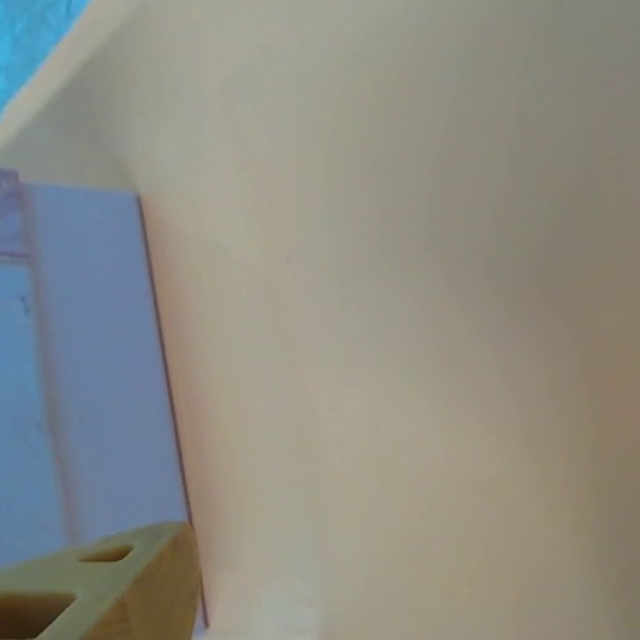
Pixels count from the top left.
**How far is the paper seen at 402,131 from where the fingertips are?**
93mm

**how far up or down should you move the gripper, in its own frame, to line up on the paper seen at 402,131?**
41mm up

